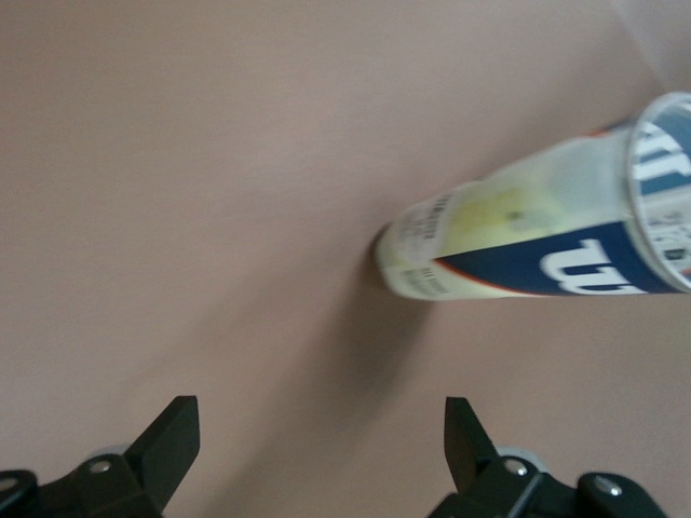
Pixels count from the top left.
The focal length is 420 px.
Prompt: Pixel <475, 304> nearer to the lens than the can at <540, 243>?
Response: No

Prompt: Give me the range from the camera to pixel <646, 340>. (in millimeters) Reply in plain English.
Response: From where the picture was taken, pixel <646, 340> is about 441 millimeters away.

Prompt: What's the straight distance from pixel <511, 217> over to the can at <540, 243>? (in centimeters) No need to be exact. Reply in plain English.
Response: Between pixel <511, 217> and the can at <540, 243>, the distance is 2 centimeters.

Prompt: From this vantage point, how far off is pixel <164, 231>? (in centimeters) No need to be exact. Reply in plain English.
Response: The camera is separated from pixel <164, 231> by 27 centimeters.

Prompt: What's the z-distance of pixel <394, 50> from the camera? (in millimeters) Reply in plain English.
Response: In this image, the depth of pixel <394, 50> is roughly 355 millimeters.

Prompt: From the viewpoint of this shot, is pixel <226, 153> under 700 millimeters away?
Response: Yes

